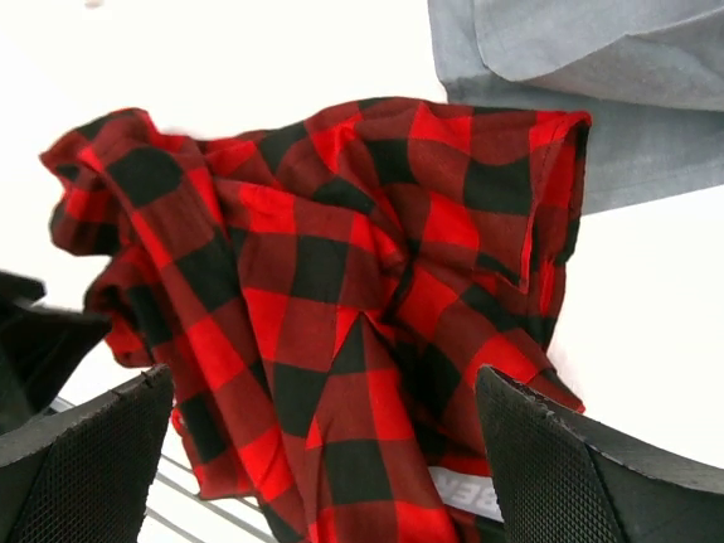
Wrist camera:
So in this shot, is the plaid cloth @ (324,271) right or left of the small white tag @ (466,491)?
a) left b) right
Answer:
a) left
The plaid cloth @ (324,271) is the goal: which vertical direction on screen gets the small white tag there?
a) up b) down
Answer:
a) up
